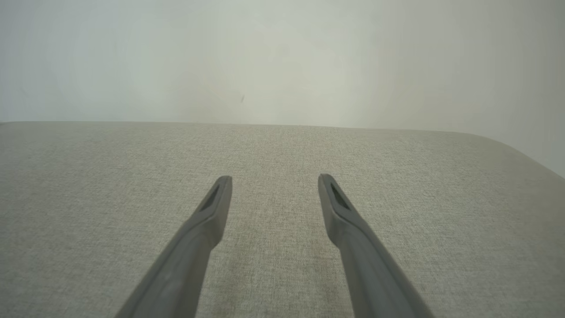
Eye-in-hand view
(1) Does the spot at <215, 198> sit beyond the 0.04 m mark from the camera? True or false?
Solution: true
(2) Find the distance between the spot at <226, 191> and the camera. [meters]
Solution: 0.101 m
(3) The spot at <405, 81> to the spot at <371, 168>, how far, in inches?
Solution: 13.0 in
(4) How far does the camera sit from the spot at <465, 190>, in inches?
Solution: 8.2 in
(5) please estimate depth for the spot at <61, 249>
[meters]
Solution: 0.140 m
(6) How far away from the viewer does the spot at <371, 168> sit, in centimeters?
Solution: 23.4 cm
